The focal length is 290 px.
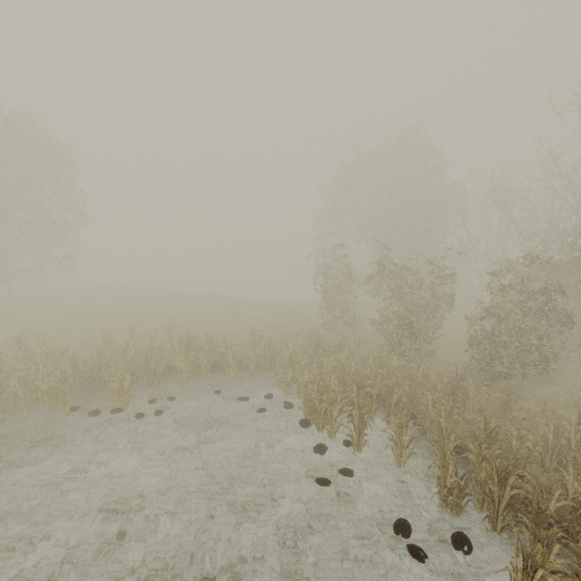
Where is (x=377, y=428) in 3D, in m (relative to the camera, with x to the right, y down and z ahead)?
(3.07, 4.90, 10.29)

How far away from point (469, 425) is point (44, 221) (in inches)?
1186

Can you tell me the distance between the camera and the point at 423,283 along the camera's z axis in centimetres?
1477

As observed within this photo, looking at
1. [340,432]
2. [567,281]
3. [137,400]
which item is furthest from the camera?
[567,281]

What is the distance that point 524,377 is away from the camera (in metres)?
13.6

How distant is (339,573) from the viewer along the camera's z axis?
589 centimetres

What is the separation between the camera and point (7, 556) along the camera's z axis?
19.4 feet

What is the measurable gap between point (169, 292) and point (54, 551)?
26365mm

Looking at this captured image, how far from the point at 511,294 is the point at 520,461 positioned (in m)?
6.36

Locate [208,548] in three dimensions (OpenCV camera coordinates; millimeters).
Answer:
(-1766, 5553, 6246)

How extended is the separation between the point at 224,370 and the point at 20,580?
8.56 m

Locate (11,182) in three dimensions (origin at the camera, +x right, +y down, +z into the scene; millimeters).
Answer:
(-20540, -7915, 21375)

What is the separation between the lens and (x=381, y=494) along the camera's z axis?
25.4 ft

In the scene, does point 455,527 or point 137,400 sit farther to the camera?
point 137,400

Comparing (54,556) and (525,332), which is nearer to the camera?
(54,556)

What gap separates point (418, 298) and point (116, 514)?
45.5 feet

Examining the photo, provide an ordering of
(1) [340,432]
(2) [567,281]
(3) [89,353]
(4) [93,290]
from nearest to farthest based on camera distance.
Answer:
(1) [340,432]
(2) [567,281]
(3) [89,353]
(4) [93,290]

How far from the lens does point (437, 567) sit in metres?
6.04

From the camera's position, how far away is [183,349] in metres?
13.8

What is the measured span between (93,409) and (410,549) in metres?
10.8

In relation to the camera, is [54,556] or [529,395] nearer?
[54,556]

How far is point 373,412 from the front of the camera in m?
10.7

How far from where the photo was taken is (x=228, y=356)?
43.6 ft
